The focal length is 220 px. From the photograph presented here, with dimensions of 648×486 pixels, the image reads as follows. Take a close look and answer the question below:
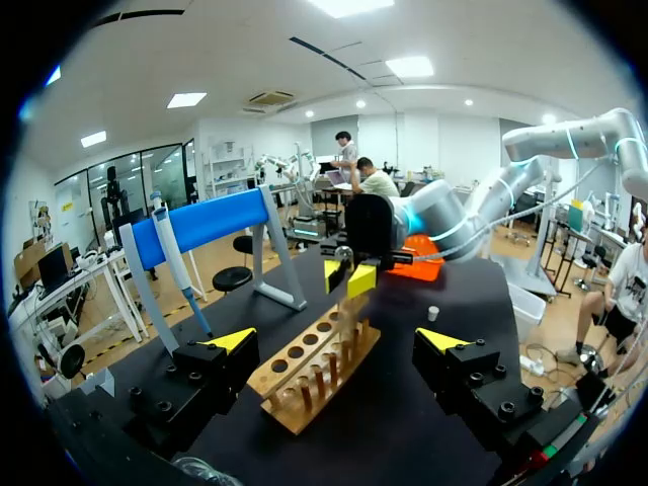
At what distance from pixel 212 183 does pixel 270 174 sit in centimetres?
169.8

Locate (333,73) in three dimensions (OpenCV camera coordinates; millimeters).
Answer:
(-18, -2798, 2471)

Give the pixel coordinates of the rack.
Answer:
(308,370)

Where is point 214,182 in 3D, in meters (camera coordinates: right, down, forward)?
(-2.458, -1.444, 3.725)

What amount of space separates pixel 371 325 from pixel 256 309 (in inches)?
10.39

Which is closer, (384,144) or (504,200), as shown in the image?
(504,200)

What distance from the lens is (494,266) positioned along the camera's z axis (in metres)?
0.60

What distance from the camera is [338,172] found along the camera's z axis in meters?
2.90

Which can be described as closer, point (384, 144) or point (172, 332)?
point (172, 332)

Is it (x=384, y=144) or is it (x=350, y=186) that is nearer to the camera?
(x=350, y=186)

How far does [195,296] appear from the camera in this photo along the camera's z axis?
1.82 metres

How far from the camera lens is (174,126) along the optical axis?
10.634 ft

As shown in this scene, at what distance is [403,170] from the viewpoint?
498.9cm

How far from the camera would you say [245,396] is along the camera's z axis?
26.0 centimetres

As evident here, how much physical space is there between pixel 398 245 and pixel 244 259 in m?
2.61

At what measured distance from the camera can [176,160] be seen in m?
4.15

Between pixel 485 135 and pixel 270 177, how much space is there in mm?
5442

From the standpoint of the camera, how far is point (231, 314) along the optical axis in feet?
1.48
